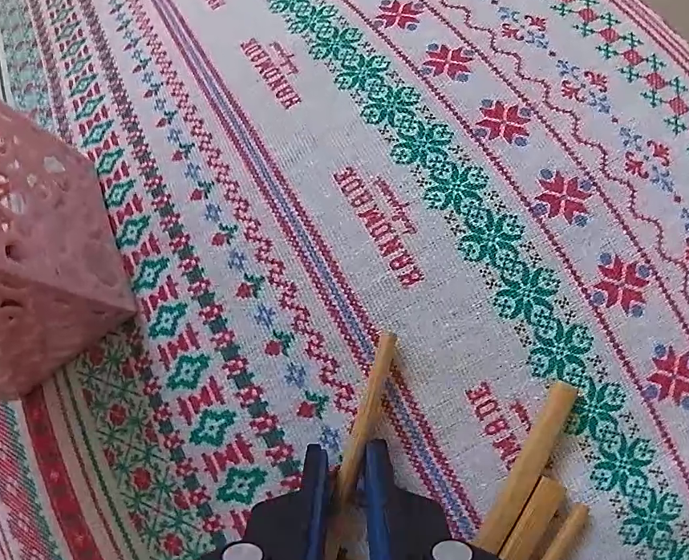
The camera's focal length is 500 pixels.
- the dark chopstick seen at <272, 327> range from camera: Dark chopstick not found.
